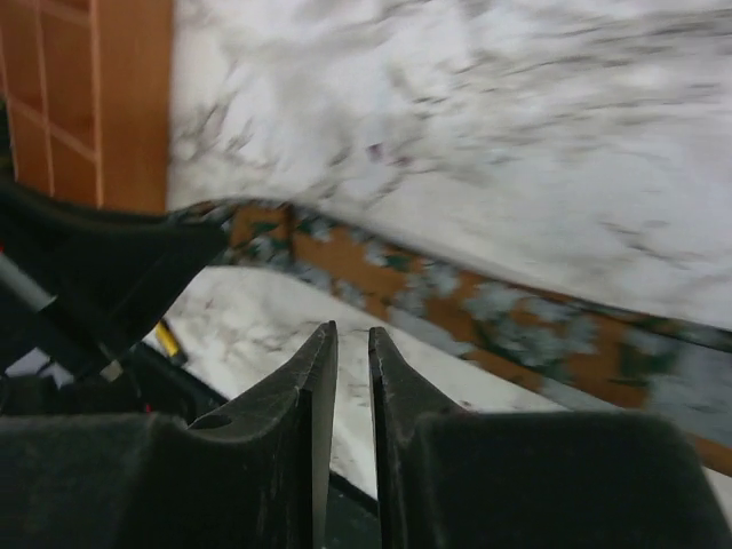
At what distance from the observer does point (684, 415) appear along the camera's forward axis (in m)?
0.156

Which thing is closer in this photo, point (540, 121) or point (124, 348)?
point (540, 121)

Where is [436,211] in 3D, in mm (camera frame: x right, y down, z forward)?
(31, -31, 208)

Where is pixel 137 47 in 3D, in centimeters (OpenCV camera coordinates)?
(-15.0, -14.9, 28.7)

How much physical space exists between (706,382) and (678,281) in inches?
1.39

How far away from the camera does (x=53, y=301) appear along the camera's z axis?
18.6cm

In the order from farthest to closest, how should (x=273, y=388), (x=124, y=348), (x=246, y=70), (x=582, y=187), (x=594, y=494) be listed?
(x=246, y=70) → (x=124, y=348) → (x=582, y=187) → (x=273, y=388) → (x=594, y=494)

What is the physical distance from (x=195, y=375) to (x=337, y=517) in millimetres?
178

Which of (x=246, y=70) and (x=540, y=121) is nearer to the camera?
(x=540, y=121)

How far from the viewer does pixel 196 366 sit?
1.266 feet

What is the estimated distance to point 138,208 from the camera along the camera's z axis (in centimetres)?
33.8

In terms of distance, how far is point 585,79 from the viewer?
159 mm

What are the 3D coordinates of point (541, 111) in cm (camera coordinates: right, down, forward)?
(6.6, -6.4, 17.0)

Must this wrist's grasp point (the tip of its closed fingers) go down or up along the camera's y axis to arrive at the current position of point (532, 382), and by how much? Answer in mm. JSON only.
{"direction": "down", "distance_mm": 26}

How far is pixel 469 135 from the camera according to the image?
0.624 feet

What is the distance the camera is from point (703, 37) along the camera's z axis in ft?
0.449

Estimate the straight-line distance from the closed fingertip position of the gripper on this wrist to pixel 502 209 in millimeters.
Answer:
88

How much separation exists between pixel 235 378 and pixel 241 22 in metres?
0.247

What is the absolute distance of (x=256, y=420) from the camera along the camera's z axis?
0.243ft

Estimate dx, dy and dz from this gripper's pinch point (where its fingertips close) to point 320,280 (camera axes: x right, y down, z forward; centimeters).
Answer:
(-2.2, -1.8, 10.9)

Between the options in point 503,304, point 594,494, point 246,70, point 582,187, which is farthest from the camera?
point 246,70

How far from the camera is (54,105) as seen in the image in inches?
14.64

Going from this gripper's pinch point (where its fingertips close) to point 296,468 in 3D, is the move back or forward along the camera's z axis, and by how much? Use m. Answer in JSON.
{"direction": "back", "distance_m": 0.076}

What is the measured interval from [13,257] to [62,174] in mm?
237

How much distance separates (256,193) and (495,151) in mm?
159

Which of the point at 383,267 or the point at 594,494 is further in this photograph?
the point at 383,267

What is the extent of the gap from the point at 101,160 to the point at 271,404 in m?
0.291
